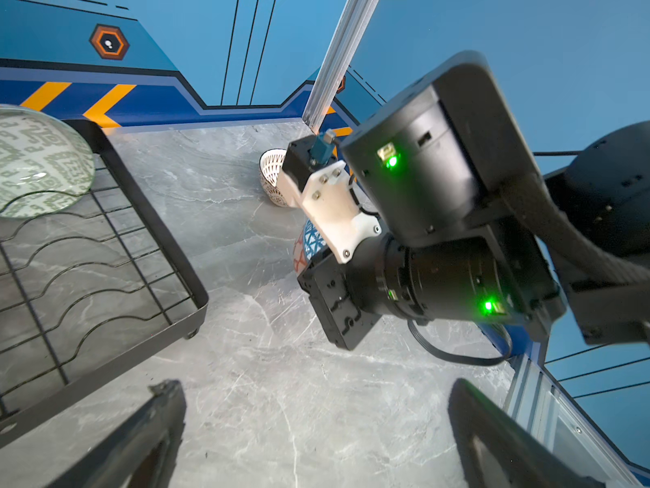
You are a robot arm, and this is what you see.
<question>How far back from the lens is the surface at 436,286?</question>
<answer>15.4 centimeters.</answer>
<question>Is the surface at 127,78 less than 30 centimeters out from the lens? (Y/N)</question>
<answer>N.</answer>
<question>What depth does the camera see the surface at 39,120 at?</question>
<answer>27.5 centimeters.</answer>
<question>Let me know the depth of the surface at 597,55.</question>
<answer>40.6 centimeters.</answer>
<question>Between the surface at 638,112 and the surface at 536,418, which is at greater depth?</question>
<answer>The surface at 536,418.</answer>
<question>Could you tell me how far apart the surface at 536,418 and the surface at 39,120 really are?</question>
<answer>82.2 centimeters.</answer>
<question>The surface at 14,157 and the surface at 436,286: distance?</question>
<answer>45.2 centimeters.</answer>
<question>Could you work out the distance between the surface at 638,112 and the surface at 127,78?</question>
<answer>76.5 centimeters.</answer>
